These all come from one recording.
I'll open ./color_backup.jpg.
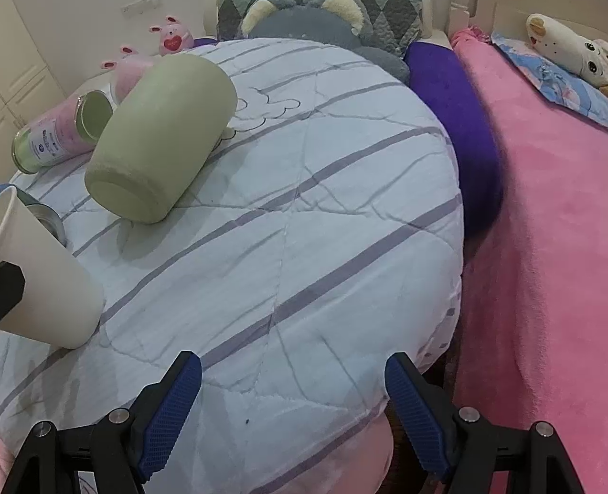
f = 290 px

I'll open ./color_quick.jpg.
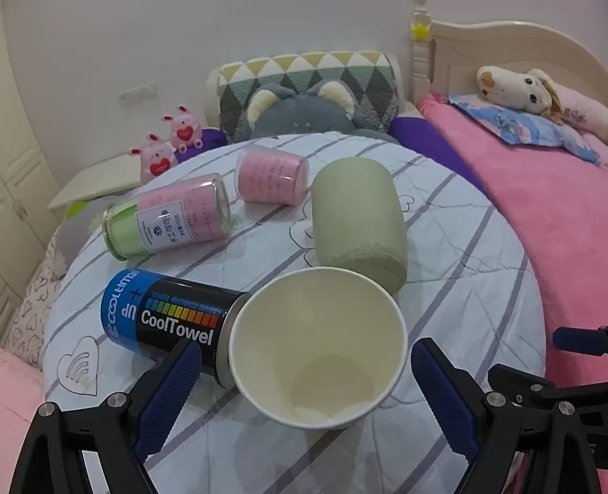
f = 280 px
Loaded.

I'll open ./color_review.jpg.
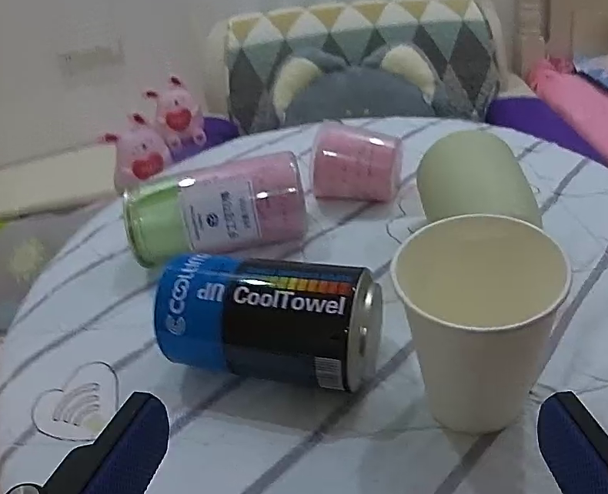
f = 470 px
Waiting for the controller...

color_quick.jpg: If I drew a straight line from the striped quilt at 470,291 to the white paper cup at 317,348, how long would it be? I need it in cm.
14.4

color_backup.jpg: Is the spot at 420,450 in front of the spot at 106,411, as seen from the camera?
yes

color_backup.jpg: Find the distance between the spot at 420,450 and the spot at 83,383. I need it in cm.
17.0

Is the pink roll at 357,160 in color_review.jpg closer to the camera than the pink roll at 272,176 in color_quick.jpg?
no

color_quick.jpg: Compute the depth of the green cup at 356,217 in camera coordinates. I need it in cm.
19.2

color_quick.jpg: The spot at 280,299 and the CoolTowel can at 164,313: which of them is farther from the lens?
CoolTowel can at 164,313

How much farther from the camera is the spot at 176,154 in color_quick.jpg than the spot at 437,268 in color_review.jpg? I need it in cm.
63.5

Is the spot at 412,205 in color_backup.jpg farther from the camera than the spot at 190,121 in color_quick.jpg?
no

